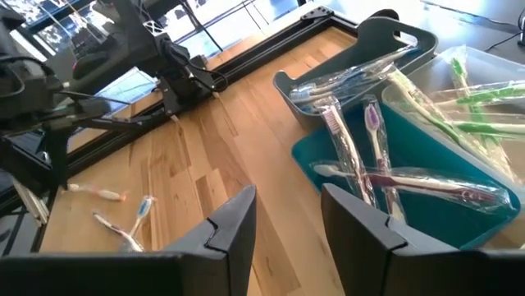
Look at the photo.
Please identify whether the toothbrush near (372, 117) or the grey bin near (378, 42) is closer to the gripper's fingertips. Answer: toothbrush
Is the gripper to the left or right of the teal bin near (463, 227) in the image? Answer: left
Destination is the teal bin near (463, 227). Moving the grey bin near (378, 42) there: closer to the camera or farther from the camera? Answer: closer
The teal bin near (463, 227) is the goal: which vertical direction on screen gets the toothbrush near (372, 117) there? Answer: down
